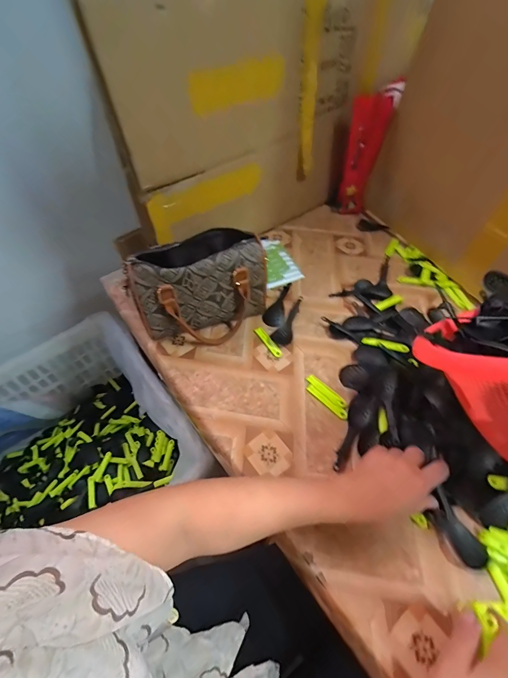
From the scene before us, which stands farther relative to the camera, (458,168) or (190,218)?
(458,168)

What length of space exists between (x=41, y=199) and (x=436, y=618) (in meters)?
1.096

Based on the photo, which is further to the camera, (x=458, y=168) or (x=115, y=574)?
(x=458, y=168)

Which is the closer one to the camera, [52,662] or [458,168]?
[52,662]

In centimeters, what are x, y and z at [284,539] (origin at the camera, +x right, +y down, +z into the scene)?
(3.8, 25.5, 40.5)

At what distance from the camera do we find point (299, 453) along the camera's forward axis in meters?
0.468

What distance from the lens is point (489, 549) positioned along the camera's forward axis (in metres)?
0.391

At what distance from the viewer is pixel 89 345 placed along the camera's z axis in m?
1.036

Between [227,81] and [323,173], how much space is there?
31.3 cm

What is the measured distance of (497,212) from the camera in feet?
1.930

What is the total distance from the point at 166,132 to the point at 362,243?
0.494m

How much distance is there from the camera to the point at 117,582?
0.748ft

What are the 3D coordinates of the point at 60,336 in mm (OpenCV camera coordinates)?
(-607, -9, 1001)

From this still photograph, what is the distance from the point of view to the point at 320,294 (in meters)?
0.668

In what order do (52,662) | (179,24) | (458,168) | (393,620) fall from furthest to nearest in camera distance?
1. (458,168)
2. (179,24)
3. (393,620)
4. (52,662)

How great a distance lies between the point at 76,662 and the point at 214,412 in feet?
1.050

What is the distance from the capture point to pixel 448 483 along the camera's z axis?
0.439 m

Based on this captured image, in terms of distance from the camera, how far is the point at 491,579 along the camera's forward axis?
37.0cm

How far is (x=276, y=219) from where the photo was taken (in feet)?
2.667

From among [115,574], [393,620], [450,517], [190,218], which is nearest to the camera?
[115,574]

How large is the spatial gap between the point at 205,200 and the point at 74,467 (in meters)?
0.842

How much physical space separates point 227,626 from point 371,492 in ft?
0.848

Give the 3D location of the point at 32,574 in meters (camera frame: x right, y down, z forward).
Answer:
(-0.134, 0.142, 0.193)
